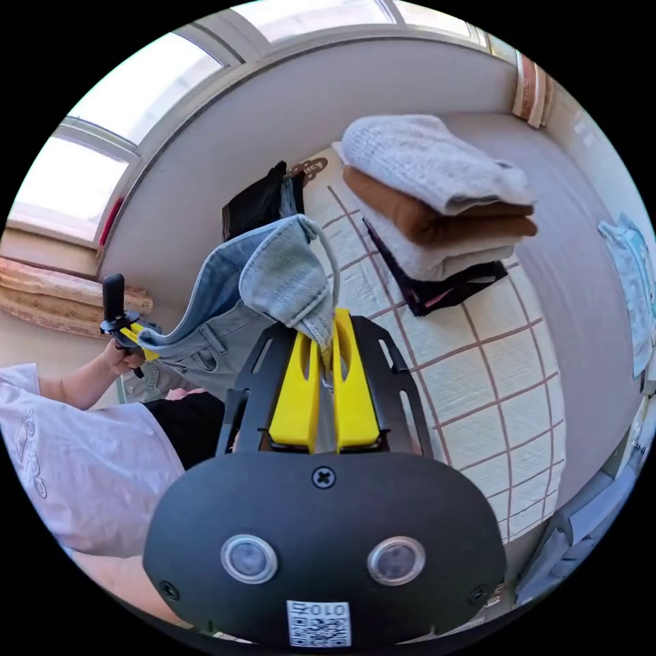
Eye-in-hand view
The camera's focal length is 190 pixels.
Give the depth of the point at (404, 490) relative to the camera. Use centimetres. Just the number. 4.1
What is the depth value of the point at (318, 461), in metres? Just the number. 0.049
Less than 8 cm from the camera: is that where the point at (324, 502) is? yes
